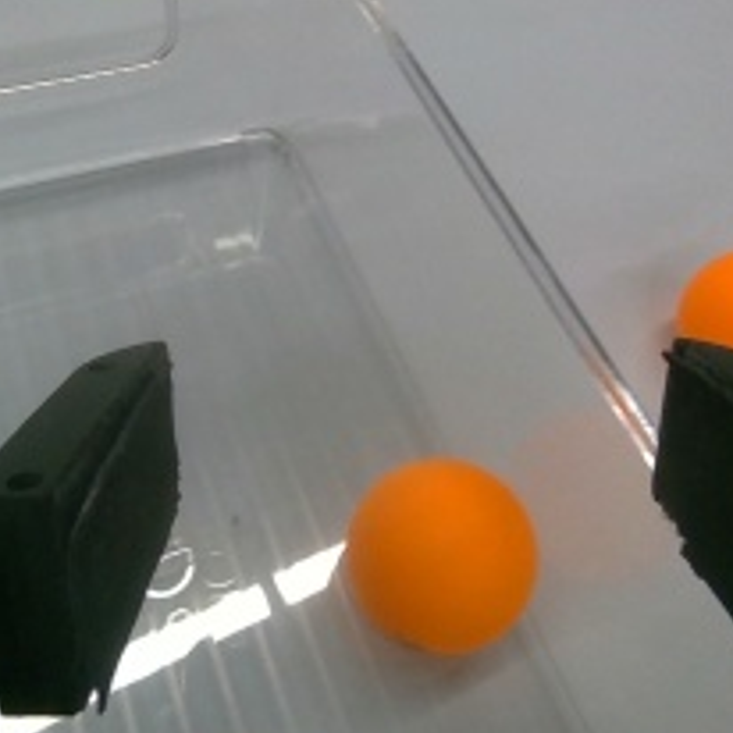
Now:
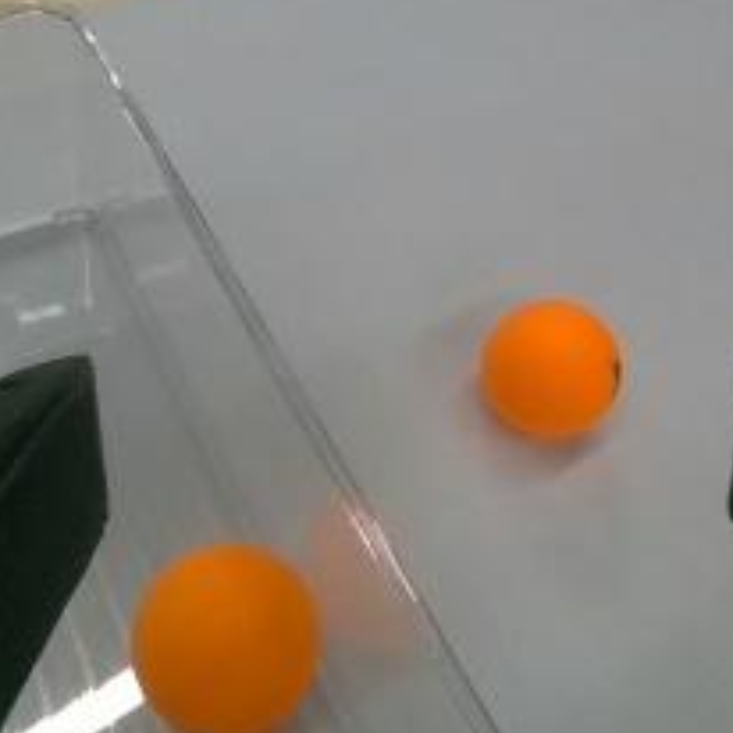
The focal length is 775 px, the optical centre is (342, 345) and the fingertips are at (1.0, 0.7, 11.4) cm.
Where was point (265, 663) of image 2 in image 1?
[485, 580]
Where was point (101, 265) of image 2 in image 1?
[285, 186]
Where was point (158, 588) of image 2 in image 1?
[370, 501]
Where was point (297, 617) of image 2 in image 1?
[514, 538]
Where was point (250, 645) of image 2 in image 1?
[472, 561]
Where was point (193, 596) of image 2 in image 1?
[406, 510]
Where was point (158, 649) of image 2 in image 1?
[369, 561]
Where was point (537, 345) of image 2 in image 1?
out of view
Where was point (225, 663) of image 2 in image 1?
[446, 576]
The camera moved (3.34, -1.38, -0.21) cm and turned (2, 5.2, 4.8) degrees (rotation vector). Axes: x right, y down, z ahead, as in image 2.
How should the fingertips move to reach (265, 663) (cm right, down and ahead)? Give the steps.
Same point in image 1: (485, 580)
Lens distortion: small
Corrected for the turn = (485, 580) rotated by (-2, -5.2, -4.8) degrees = (435, 597)
Disparity in x = 435 - 265 = 170 px
Pixels from centre = 435 - 342 = 93 px
Depth = (focal length × move right - pixels from centre × move ahead) / disparity = (775 × 3.34 - 93 × (-0.21)) / 170 = (2588.5 - (-19.53)) / 170 = 2608.03 / 170 = 15.3 cm
Right of the camera = (x - centre x) × depth / focal length = (265 - 342) × 15.3 / 775 = -1.5 cm
Down from the camera = (y - centre y) × depth / focal length = (663 - 345) × 15.3 / 775 = 6.3 cm
Offset = (right, down, depth) - fingertips = (-1.5, 6.3, 15.3) - (1.0, 0.7, 11.4) = (-2.5, 5.6, 3.9) cm
Between the fingers? no
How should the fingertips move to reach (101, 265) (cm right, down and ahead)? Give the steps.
Same point in image 1: (285, 186)
Lens distortion: small
Corrected for the turn = (285, 186) rotated by (-2, -5.2, -4.8) degrees = (202, 221)
Disparity in x = 202 - 101 = 101 px
Pixels from centre = 202 - 342 = -140 px
Depth = (focal length × move right - pixels from centre × move ahead) / disparity = (775 × 3.34 - (-140) × (-0.21)) / 101 = (2588.5 - 29.4) / 101 = 2559.1 / 101 = 25.3 cm
Right of the camera = (x - centre x) × depth / focal length = (101 - 342) × 25.3 / 775 = -7.9 cm
Down from the camera = (y - centre y) × depth / focal length = (265 - 345) × 25.3 / 775 = -2.6 cm
Offset = (right, down, depth) - fingertips = (-7.9, -2.6, 25.3) - (1.0, 0.7, 11.4) = (-8.9, -3.3, 13.9) cm
Between the fingers? no
